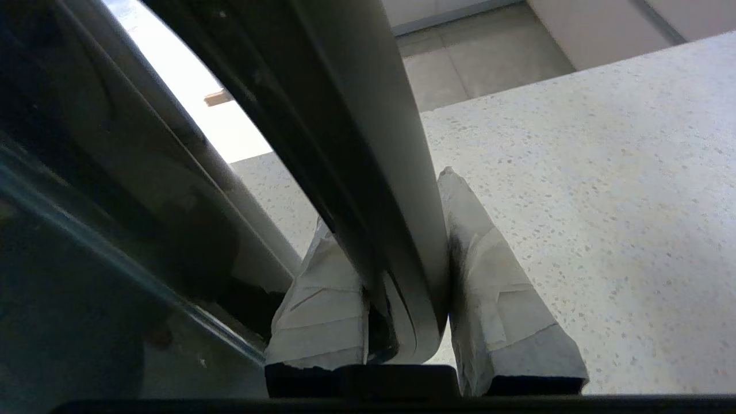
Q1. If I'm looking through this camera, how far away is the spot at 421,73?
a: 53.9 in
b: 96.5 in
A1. a

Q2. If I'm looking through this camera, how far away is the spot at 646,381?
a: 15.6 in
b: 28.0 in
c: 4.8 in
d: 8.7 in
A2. d

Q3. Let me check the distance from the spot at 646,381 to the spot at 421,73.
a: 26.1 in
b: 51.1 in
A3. b

